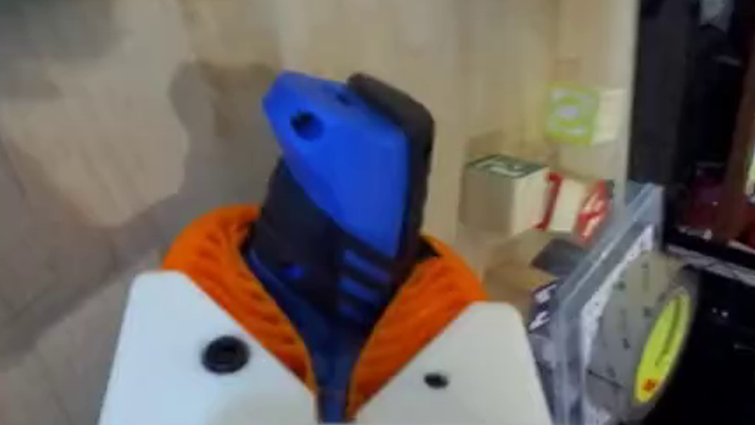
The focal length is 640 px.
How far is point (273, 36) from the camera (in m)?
0.215
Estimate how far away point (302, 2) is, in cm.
22.1
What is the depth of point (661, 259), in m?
0.416
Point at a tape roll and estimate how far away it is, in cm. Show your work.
Position in the image: (652, 306)
Endpoints: (607, 419), (672, 260)
Size in the image = √((672 - 607)² + (419 - 260)²) = 172 px
Actual size ≈ 11.1 cm
Distance from the camera = focal length × actual size / size in the image = 640 × 11.1 / 172 = 41.3 cm
